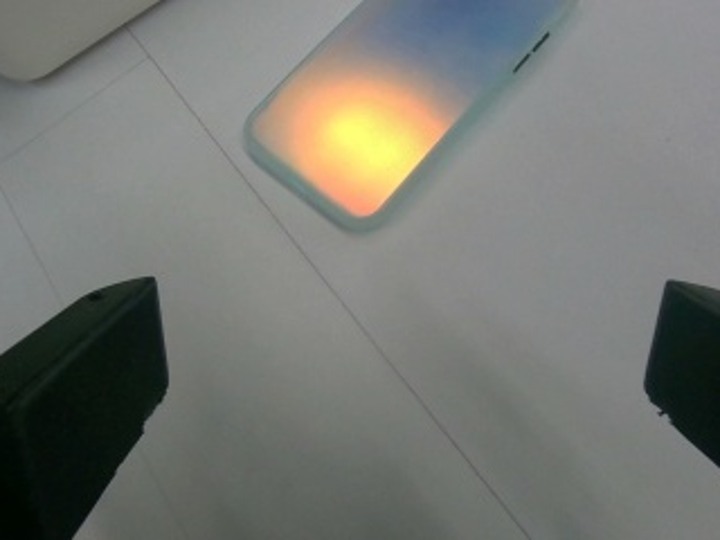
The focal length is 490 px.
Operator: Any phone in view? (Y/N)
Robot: Y
